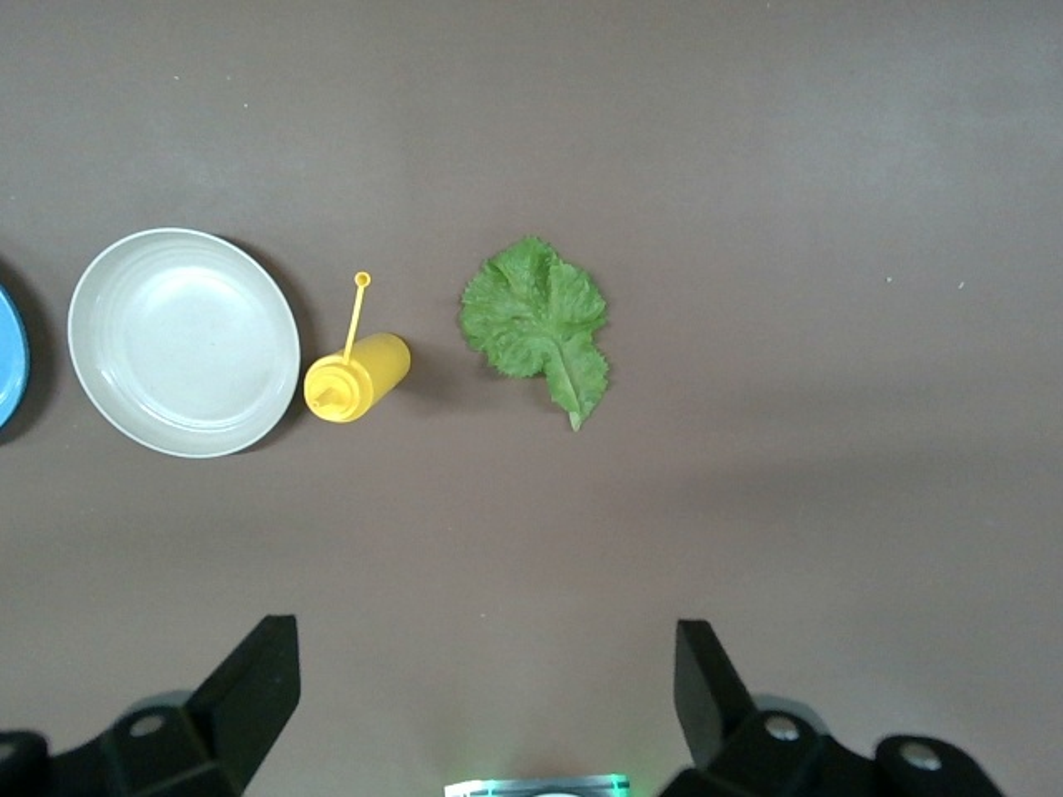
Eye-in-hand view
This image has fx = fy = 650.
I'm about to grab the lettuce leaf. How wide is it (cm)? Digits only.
14.1
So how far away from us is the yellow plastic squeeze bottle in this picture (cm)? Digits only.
42.7
